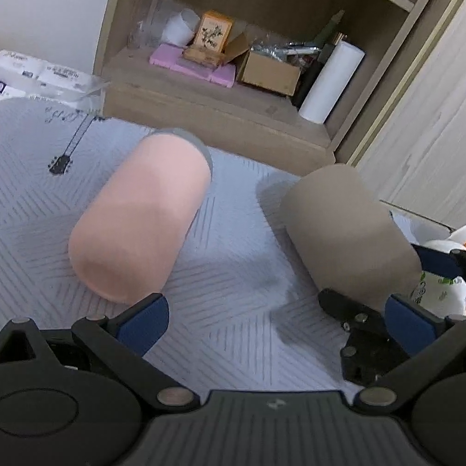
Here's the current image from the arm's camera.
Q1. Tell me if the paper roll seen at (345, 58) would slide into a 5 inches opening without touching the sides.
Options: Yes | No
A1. Yes

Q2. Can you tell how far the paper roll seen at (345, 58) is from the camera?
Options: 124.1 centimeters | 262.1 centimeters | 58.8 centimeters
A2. 58.8 centimeters

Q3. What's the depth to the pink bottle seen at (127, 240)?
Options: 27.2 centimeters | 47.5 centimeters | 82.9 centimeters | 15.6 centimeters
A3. 15.6 centimeters

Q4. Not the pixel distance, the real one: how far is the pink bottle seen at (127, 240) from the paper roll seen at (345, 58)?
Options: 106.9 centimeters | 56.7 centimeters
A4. 56.7 centimeters

